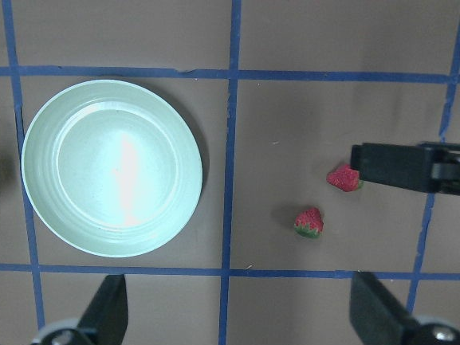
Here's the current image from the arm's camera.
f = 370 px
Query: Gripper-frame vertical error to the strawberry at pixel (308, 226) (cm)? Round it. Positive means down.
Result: +6
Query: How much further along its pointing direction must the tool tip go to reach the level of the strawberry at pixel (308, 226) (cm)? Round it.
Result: 26
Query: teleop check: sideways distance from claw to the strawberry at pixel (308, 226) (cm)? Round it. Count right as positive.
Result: +9
